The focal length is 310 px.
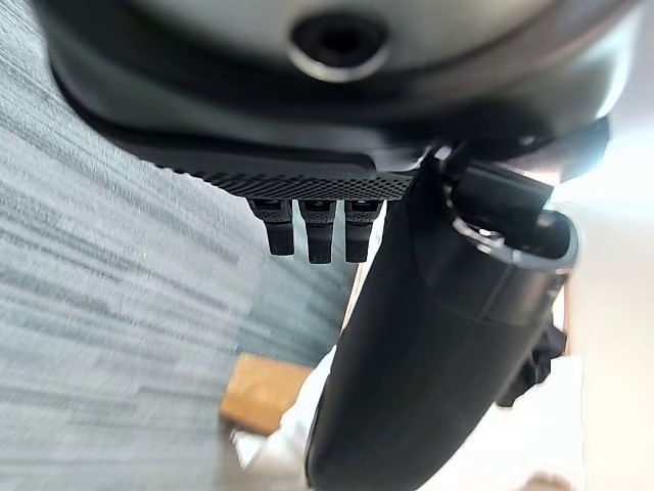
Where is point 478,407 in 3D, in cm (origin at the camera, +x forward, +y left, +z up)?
(7.4, -3.3, -3.6)

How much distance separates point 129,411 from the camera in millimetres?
655

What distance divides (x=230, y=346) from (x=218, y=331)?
0.06m

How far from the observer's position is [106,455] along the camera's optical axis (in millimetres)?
631

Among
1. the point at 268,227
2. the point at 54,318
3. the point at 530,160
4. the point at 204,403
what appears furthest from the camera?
the point at 204,403

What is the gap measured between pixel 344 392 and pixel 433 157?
0.06 m

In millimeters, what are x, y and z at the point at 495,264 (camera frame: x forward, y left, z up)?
(58, -29, -1)

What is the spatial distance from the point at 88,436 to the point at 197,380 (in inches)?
8.93

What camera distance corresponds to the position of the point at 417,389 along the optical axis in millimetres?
72

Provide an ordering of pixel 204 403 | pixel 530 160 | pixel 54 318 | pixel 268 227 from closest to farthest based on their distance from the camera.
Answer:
pixel 530 160, pixel 268 227, pixel 54 318, pixel 204 403

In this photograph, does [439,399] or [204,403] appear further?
[204,403]

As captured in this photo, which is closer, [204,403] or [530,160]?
[530,160]

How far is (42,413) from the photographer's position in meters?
0.55

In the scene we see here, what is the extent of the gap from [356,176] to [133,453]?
87.5cm

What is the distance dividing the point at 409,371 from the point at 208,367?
0.85m

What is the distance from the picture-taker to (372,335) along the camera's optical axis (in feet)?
0.24

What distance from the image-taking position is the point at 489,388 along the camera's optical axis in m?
0.07

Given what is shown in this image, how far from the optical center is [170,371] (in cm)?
72.3

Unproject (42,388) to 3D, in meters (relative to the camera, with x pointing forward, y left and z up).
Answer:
(0.545, 0.536, -0.233)

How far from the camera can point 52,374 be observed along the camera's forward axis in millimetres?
553

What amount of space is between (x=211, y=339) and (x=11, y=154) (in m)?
0.53

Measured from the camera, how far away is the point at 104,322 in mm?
620

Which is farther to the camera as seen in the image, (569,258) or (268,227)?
(268,227)
